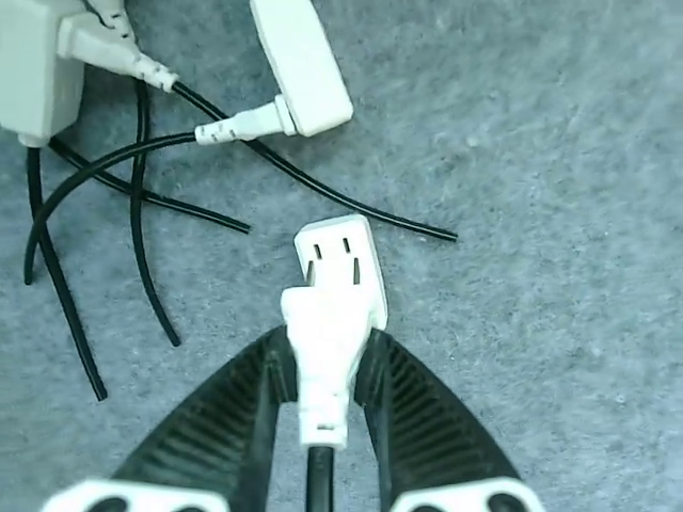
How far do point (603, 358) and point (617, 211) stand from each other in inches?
2.61

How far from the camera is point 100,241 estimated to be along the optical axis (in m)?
0.218

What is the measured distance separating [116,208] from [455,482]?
0.189 metres

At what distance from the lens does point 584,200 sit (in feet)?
0.631

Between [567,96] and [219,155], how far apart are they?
13.9 cm

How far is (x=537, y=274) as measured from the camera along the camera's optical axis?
20.4 centimetres

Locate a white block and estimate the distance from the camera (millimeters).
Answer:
(37, 64), 166 millimeters

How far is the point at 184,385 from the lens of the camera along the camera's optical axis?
0.239 metres

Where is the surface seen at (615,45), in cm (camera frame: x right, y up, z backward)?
(9.4, 7.6, -17.4)

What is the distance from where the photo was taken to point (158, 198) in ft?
0.676

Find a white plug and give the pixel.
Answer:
[339,268]

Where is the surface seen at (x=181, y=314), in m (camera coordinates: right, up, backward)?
(-0.081, -0.027, -0.226)

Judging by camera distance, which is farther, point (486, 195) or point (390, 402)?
point (486, 195)

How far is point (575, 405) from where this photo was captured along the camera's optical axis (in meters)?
0.221

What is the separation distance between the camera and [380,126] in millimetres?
191

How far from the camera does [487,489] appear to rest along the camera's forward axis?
0.078m

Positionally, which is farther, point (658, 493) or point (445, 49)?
point (658, 493)

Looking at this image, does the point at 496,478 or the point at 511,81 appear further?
the point at 511,81

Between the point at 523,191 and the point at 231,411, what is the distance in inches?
5.75
